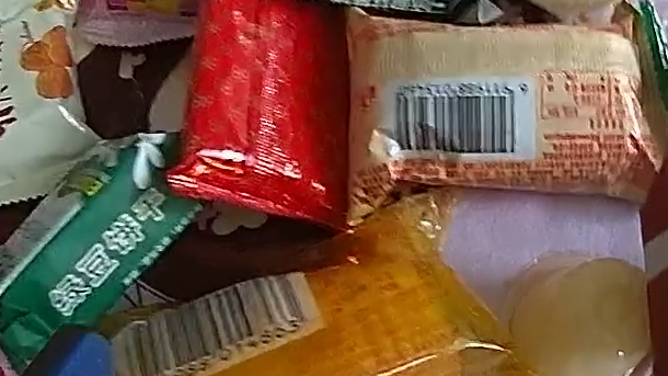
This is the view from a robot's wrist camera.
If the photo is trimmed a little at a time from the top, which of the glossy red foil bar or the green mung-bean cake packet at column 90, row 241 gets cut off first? The glossy red foil bar
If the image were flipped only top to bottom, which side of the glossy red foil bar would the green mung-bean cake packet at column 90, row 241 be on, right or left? Left
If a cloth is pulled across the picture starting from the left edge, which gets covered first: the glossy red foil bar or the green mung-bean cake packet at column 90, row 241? The green mung-bean cake packet
